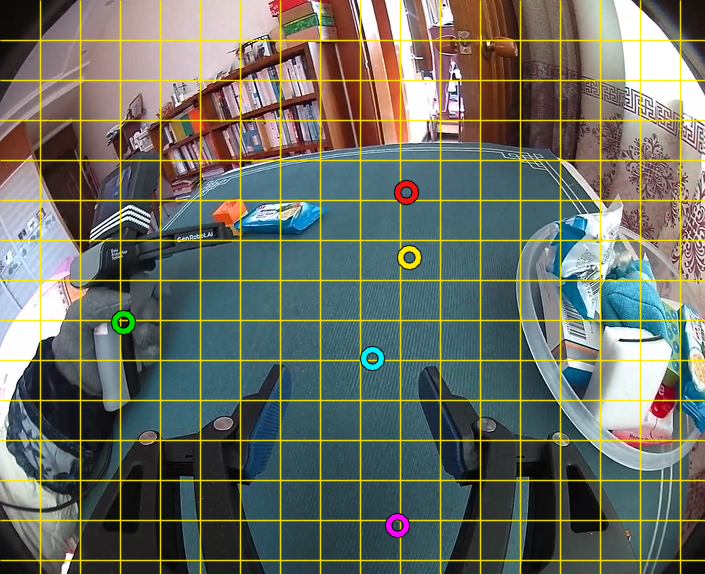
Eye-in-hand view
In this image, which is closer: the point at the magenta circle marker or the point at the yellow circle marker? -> the point at the magenta circle marker
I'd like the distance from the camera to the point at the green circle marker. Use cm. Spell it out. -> seventeen centimetres
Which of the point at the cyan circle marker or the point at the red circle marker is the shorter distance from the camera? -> the point at the cyan circle marker
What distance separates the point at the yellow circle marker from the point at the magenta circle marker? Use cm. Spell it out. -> twenty-one centimetres
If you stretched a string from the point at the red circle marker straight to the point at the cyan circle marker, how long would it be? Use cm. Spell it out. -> twenty-three centimetres
